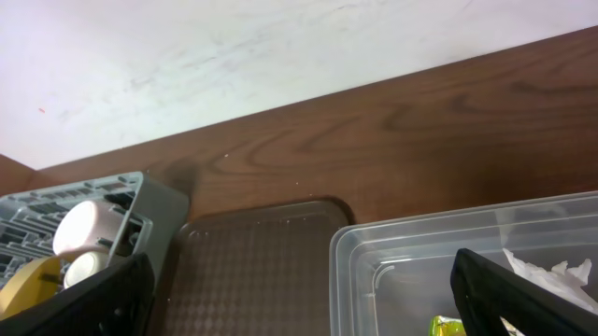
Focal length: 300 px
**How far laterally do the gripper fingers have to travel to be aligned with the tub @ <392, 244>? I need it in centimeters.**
Close to 9.4 cm right.

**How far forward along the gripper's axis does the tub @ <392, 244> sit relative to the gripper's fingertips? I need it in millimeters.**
It's 168 mm.

